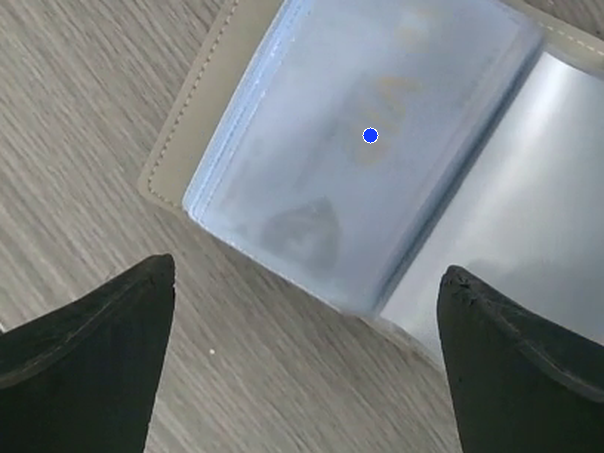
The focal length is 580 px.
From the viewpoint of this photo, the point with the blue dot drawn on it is 0.16 m away.
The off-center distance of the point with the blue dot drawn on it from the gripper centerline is 0.02 m right.
